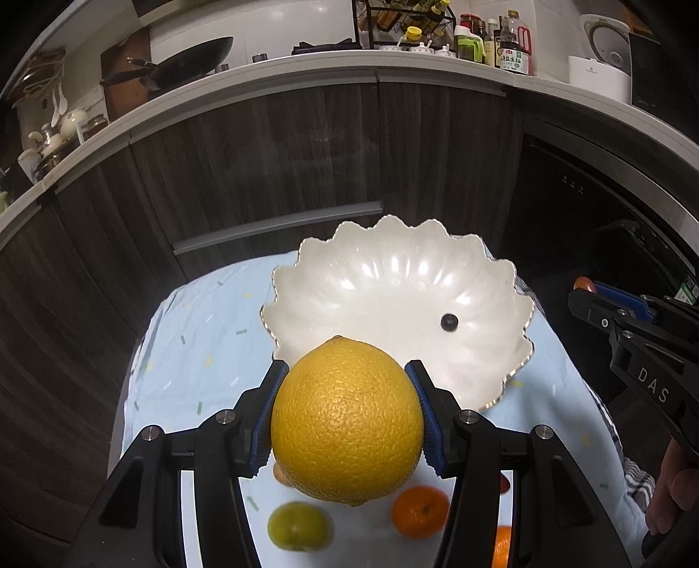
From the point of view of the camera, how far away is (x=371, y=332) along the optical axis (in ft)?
1.009

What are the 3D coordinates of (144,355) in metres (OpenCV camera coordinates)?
(-0.276, 0.080, 0.286)

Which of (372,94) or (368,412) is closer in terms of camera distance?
(368,412)

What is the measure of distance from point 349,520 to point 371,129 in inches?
26.28

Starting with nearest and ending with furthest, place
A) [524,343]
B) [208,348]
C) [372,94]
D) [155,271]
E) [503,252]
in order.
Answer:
1. [524,343]
2. [208,348]
3. [372,94]
4. [155,271]
5. [503,252]

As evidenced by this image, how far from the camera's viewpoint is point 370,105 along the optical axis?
1.567ft

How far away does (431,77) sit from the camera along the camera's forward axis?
1.427 feet

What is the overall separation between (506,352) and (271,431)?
238mm

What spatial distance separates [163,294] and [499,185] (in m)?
1.093

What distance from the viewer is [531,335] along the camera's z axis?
0.271 m

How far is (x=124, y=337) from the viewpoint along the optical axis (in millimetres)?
747

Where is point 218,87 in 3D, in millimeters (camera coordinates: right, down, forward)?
(-255, -419, 368)

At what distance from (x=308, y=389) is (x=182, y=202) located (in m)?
0.666

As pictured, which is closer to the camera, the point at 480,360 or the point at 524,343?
the point at 524,343

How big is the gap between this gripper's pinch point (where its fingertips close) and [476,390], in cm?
15.9

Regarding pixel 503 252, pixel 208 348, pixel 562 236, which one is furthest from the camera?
pixel 503 252

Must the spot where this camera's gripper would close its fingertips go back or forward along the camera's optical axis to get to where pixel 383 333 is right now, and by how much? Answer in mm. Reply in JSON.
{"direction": "forward", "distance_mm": 175}

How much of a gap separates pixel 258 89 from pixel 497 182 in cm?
67.9

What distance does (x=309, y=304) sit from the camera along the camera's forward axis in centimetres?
31.9

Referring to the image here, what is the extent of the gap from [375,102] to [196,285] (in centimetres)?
51.7

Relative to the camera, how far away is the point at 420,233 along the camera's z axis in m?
0.355

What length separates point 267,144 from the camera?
1.654ft

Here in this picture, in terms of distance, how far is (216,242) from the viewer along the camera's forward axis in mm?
643

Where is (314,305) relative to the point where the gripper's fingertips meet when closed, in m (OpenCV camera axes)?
(-0.038, -0.025, 0.193)

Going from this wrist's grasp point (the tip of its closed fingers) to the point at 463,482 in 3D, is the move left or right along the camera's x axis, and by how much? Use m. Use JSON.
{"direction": "right", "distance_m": 0.028}

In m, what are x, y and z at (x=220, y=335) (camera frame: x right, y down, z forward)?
(-0.164, 0.049, 0.322)

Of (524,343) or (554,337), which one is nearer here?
(524,343)
